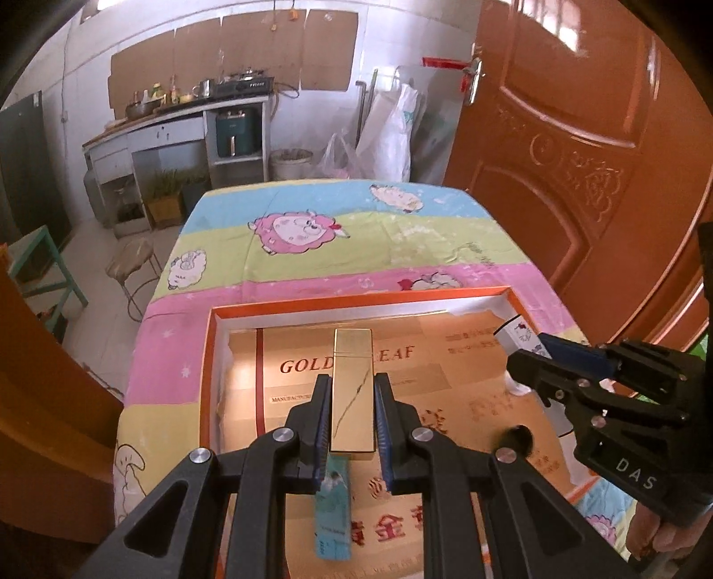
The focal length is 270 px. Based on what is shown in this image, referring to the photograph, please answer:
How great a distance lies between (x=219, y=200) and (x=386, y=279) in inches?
12.79

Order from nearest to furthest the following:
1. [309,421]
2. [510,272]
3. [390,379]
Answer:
[309,421] < [390,379] < [510,272]

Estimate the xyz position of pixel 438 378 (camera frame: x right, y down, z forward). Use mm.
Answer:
(70, 56, 216)

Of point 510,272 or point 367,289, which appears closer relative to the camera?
point 367,289

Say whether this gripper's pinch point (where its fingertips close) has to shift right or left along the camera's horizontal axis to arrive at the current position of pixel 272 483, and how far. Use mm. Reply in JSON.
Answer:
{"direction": "left", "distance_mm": 19}

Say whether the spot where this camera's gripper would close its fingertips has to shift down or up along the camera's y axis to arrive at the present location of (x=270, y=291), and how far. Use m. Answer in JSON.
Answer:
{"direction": "up", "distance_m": 0.054}

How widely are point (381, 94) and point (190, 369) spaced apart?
1.58m

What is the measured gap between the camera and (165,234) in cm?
136.8

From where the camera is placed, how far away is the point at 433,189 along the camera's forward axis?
506mm

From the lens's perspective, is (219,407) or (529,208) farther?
(529,208)

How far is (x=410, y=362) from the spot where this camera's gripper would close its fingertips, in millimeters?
106

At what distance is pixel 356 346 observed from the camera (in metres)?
0.12

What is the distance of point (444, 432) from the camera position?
18.5 centimetres

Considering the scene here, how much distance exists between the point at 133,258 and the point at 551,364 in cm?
124.5

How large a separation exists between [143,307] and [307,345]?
124.1 cm

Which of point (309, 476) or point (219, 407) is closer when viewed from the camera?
point (309, 476)

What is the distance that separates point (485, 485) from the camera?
0.193 ft

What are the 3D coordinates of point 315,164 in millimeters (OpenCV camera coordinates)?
(-233, -896, 1485)

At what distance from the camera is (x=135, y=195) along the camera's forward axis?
3.956 feet

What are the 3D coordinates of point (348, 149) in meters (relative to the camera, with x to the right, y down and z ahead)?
(-0.026, -0.735, 1.091)

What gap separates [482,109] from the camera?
2.089ft

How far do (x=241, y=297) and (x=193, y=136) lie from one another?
4.681 ft

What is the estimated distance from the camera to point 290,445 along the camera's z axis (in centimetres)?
7.1

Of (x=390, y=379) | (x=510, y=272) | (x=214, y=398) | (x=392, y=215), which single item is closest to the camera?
(x=214, y=398)

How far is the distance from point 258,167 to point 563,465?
5.743 feet

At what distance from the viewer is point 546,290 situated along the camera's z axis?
1.088 feet

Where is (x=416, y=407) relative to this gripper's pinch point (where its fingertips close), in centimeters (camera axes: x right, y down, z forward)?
(4.8, 3.9, 6.7)
